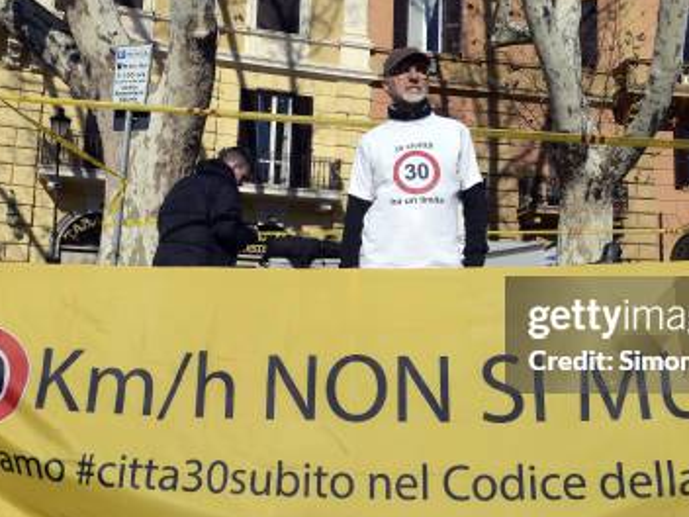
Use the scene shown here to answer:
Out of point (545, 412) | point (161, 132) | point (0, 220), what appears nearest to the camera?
point (545, 412)

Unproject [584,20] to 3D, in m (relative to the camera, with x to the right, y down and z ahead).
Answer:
(6.11, -6.06, 20.97)

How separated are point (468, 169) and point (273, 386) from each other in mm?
1297

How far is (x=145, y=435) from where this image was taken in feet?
10.5

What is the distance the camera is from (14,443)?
129 inches

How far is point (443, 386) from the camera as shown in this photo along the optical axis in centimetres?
309

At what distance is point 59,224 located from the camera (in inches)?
696

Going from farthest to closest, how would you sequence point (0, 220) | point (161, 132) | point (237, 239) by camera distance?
point (0, 220), point (161, 132), point (237, 239)

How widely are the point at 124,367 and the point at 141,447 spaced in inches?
11.9

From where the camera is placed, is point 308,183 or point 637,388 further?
point 308,183

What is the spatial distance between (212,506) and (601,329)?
1.54 meters

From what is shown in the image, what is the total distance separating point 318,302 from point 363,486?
0.68 m

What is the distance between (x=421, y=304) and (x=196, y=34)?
4.80 m

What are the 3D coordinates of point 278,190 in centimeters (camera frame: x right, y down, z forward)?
(-140, -146, 1827)

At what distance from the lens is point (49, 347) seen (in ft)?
11.0

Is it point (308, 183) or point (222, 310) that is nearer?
point (222, 310)

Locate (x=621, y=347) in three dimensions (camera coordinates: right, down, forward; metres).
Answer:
(1.02, 0.33, 3.08)

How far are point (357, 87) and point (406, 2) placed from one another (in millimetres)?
2675

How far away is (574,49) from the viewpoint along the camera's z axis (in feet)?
34.1

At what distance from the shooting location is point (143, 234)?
7.43 metres

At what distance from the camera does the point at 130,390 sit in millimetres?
3254

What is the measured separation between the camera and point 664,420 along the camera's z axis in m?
2.97

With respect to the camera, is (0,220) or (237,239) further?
(0,220)
